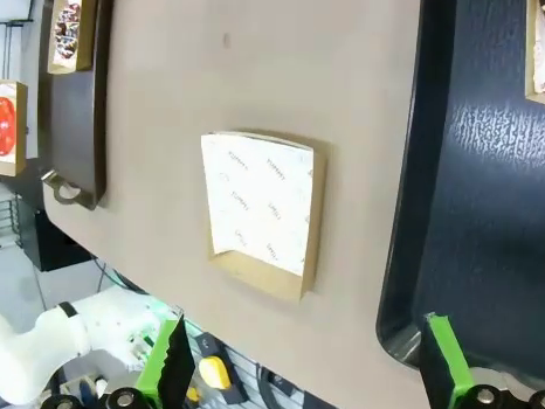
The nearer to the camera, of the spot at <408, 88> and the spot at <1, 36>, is the spot at <408, 88>.
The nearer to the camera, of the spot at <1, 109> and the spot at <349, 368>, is the spot at <349, 368>.
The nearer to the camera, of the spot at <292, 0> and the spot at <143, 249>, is the spot at <292, 0>.
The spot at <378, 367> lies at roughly 14.4 inches from the camera.
